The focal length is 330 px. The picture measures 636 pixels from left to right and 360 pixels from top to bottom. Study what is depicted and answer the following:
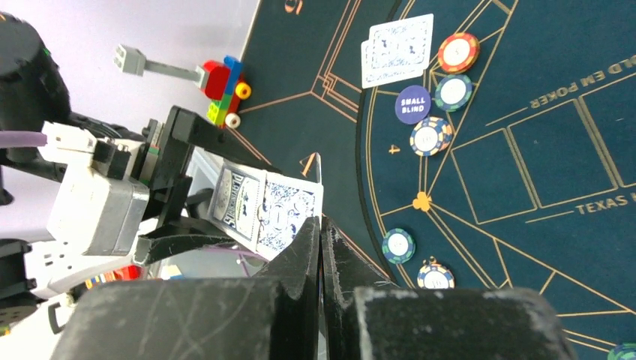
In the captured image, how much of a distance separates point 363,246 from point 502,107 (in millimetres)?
246

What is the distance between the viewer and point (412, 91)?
40.2 cm

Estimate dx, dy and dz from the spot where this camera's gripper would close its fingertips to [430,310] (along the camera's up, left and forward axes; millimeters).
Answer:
(13, -13, -115)

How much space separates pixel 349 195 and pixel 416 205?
0.107 metres

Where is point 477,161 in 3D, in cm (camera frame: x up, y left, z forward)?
(2.5, -16.9, 35.7)

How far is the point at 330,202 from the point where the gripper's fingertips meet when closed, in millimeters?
354

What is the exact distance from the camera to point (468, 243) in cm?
36.5

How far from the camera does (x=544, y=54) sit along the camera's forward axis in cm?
31.4

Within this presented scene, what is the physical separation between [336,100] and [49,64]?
34.9cm

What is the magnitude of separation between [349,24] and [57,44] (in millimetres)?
452

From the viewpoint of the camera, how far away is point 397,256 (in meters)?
0.409

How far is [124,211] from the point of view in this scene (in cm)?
17.2

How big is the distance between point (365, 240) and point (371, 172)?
0.316 feet

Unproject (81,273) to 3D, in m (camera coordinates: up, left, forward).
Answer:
(-0.115, 0.313, 0.415)

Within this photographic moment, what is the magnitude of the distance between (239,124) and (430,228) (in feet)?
1.419

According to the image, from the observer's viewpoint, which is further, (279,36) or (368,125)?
(279,36)

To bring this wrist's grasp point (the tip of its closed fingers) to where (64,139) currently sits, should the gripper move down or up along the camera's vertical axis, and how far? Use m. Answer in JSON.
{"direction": "up", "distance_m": 0.048}

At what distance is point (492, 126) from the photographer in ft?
1.136

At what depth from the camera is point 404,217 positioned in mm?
416

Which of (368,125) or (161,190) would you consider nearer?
(161,190)

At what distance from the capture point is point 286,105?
56.3cm

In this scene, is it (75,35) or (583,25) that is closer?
(583,25)

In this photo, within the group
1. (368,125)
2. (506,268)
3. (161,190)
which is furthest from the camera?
(368,125)

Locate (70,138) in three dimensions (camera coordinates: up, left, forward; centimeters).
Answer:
(2.3, 12.5, 15.8)

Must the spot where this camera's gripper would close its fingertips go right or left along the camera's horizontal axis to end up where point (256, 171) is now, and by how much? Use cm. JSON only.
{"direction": "left", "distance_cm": 5.3}

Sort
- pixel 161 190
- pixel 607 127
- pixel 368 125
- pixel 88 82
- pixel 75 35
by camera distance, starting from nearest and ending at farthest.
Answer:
pixel 161 190 < pixel 607 127 < pixel 368 125 < pixel 75 35 < pixel 88 82

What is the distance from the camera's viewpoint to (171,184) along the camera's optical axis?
25.0cm
